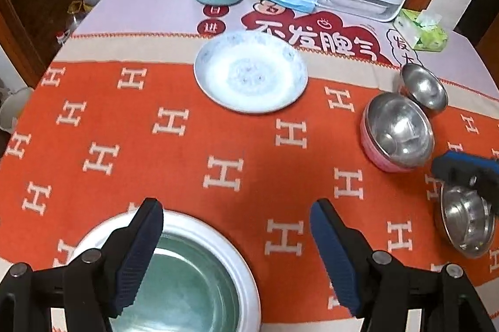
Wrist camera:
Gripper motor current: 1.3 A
Q1. Need depth of the green plate at (x=187, y=311) from the camera. Measure in mm.
A1. 250

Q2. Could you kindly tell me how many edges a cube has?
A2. A cube has 12 edges.

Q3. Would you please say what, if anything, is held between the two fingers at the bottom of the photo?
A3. Nothing is held between the two fingers.

Q4. Camera distance of the white plate at (x=251, y=72)? Measure in mm.
A4. 431

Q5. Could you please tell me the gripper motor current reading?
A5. The gripper motor current is 1.3 A.

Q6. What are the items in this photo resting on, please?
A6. They are resting on a table covered with an orange cloth that has a white H-shaped pattern.

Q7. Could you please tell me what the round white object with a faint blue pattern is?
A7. A plate

Q8. Would you say the white plate at (x=251, y=72) is wider than 70 mm?
A8. yes

